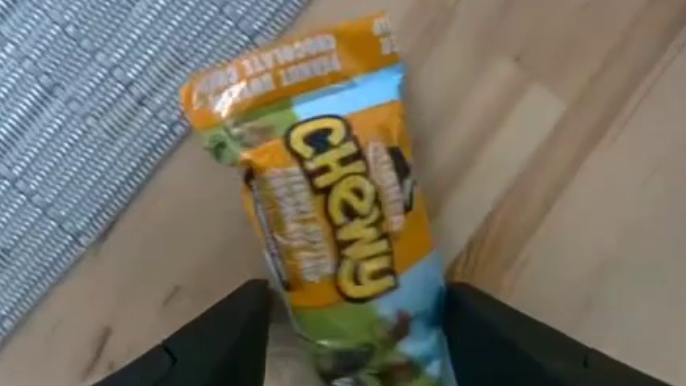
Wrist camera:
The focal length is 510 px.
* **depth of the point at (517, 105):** 4.4 inches.
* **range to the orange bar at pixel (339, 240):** 3.5 inches.
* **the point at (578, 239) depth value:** 4.6 inches.
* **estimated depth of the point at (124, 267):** 4.1 inches.
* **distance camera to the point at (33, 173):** 4.0 inches.
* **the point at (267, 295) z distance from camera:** 3.9 inches.
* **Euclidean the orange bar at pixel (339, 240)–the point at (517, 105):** 2.0 inches.
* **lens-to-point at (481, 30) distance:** 4.3 inches.
